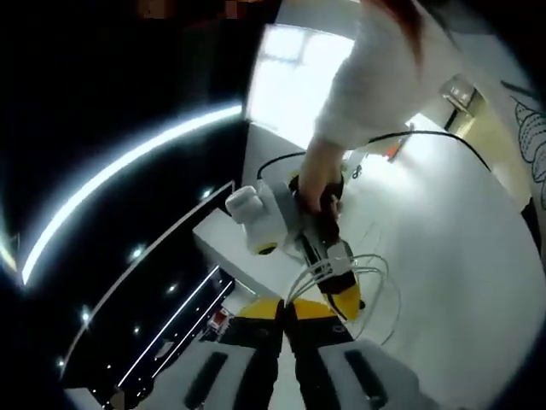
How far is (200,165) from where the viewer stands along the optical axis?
240.4 cm

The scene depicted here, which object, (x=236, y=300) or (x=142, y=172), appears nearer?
(x=142, y=172)

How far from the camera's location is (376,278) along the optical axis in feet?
0.682

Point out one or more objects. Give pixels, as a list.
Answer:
- white sleeve (384, 77)

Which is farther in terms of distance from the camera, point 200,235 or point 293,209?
point 200,235

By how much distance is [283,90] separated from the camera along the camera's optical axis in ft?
6.741

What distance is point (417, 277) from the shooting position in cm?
12.9

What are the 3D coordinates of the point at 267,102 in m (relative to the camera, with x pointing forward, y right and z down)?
(2.261, -0.214, -1.669)

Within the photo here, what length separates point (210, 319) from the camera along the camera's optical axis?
14.963 ft

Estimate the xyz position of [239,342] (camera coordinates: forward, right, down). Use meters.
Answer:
(0.063, -0.019, 0.055)

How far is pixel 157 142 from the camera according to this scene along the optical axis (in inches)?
54.15

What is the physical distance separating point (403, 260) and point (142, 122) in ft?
7.036

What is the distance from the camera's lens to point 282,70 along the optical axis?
1850 mm

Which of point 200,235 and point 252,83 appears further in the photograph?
point 200,235

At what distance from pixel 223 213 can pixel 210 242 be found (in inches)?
23.52

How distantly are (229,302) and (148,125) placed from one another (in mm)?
5190

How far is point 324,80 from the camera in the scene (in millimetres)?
1728

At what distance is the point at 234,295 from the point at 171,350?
114.61 inches
